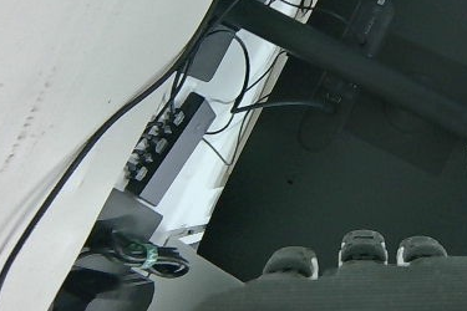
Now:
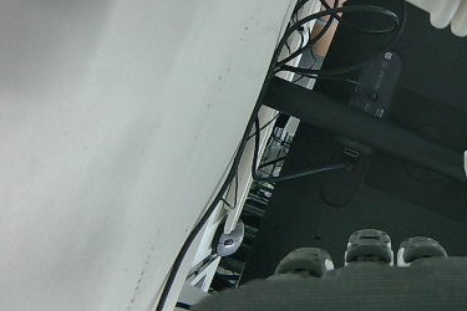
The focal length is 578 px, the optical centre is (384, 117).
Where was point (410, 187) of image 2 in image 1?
[390, 136]
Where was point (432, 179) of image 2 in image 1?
[414, 130]
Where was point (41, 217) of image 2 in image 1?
out of view
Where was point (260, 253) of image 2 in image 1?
[234, 193]
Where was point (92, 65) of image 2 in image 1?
out of view
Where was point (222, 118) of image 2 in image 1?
out of view
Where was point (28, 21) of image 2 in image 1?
out of view
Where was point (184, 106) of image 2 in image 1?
out of view
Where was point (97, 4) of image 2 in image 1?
out of view
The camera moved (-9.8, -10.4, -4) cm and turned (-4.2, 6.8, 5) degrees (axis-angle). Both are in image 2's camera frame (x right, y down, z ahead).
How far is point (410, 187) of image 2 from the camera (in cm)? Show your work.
Match in image 1: (390, 136)
Lens distortion: small
With the camera's turn undone = (390, 136) rotated by (4.2, -6.8, -5) degrees = (321, 96)
Shift in y = 96 - 187 = -91 px
Pixels from centre = 96 - 117 = -21 px
Depth = (focal length · move down - pixels from centre · move ahead) / shift = (578 · (-10.4) - (-21) · (-4)) / (-91) = (-6011.2 - 84) / (-91) = -6095.2 / (-91) = 67.0 cm
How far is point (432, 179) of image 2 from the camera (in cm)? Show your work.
Match in image 1: (414, 130)
Lens distortion: small
With the camera's turn undone = (414, 130) rotated by (4.2, -6.8, -5) degrees = (345, 88)
Shift in y = 88 - 179 = -91 px
Pixels from centre = 88 - 117 = -29 px
Depth = (focal length · move down - pixels from centre · move ahead) / shift = (578 · (-10.4) - (-29) · (-4)) / (-91) = (-6011.2 - 116) / (-91) = -6127.2 / (-91) = 67.3 cm
